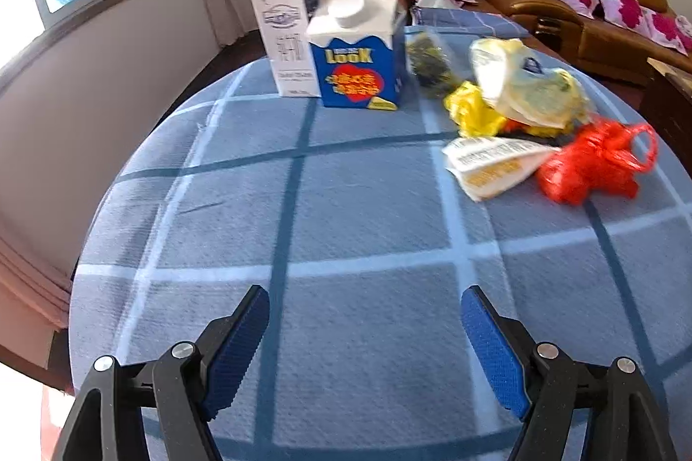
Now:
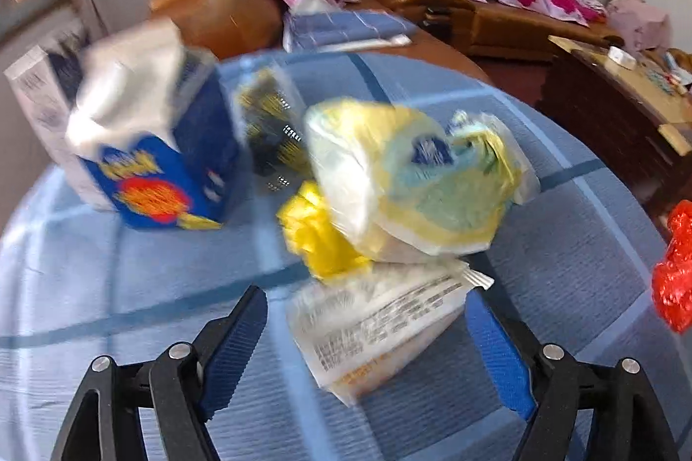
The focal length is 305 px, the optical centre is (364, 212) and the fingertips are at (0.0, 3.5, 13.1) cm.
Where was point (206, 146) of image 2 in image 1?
[399, 57]
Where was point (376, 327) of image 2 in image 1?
[495, 151]
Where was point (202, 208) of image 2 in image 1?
[389, 94]
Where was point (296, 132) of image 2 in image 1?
[449, 67]
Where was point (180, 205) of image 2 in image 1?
[374, 89]
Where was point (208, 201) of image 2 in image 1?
[394, 91]
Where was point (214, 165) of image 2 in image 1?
[400, 72]
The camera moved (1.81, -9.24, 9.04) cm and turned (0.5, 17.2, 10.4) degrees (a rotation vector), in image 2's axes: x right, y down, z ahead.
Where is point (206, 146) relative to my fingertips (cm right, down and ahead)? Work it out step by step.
Match in image 1: (399, 57)
Lens distortion: too large to triangulate
Depth ~ 14.3 cm
Right of the camera ~ -8.4 cm
Down from the camera ~ -3.5 cm
From the fingertips = (right, down, depth) - fingertips = (-8.4, -3.5, 14.3) - (0.0, 3.5, 13.1) = (-8.4, -7.0, 1.2) cm
Between the fingers? no
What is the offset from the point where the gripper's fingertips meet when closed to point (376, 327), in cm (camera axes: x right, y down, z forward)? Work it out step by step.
Match in image 1: (495, 151)
Lens distortion: too large to triangulate
Depth ~ 11.1 cm
Right of the camera ~ 0.5 cm
Down from the camera ~ 4.4 cm
From the fingertips = (right, down, depth) - fingertips = (0.5, 4.4, 11.1) - (0.0, 3.5, 13.1) = (0.5, 0.9, -2.0) cm
Between the fingers? yes
